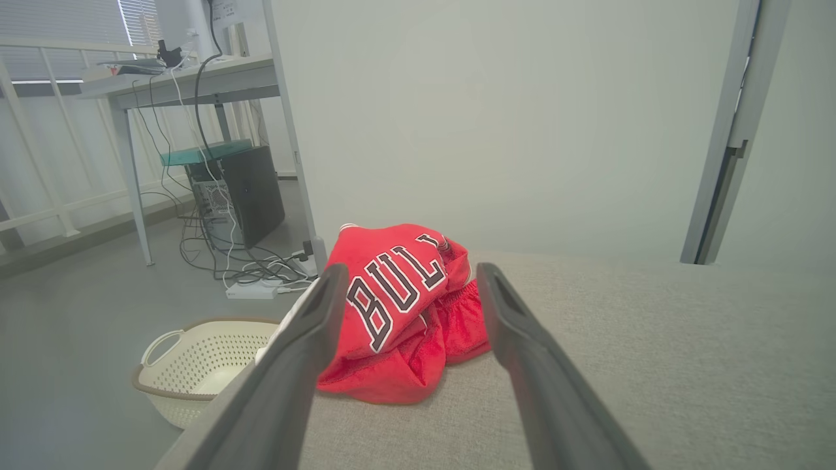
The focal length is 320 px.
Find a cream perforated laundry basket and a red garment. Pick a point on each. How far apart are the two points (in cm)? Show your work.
Cream perforated laundry basket: pixel (187, 376), depth: about 75.5 cm
Red garment: pixel (413, 324), depth: about 28.1 cm
Offset in the image plane: about 60.6 cm
Depth offset = 75.5 - 28.1 = 47.4 cm
Distance = sqrt(offset in the image plane^2 + depth offset^2) = sqrt(60.6^2 + 47.4^2) = 76.9 cm
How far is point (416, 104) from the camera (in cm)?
74.2
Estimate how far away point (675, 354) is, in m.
0.271
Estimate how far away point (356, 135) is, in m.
0.827
